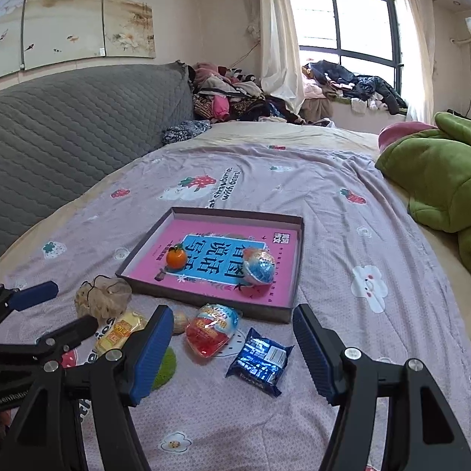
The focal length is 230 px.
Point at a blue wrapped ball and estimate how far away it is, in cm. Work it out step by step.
Pixel: (258, 269)
Edge pixels: (242, 266), (275, 266)
Apparent size = 275 − 242 = 33 px
True size ≈ 4.7 cm
Distance from the camera = focal length × true size ÷ apparent size = 230 × 4.7 ÷ 33 = 32.8 cm
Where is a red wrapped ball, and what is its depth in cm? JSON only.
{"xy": [213, 328], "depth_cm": 25.4}
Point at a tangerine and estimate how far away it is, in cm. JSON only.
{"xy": [176, 257], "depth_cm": 39.0}
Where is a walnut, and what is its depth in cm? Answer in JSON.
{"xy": [180, 321], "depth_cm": 28.9}
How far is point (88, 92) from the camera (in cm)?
72.0
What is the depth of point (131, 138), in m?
1.037
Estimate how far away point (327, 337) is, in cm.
8.6
